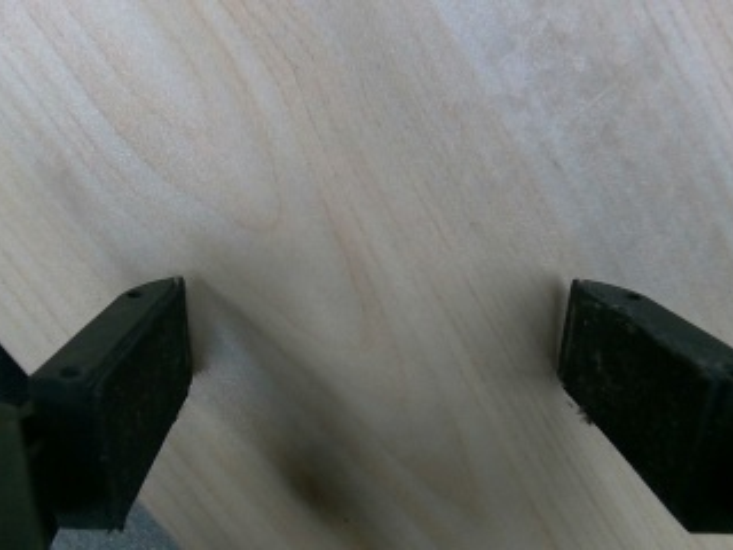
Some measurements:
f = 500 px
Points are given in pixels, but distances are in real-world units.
spatial distance the point at [262, 90] to the point at [695, 443] - 0.09 meters.
extra depth of the point at [571, 145] over the point at [695, 443] - 0.04 meters.
the point at [663, 413] or the point at [530, 340] in front - The point at [663, 413].
depth reading for the point at [74, 35] - 0.09 meters.
depth to the point at [262, 90] - 0.09 meters.
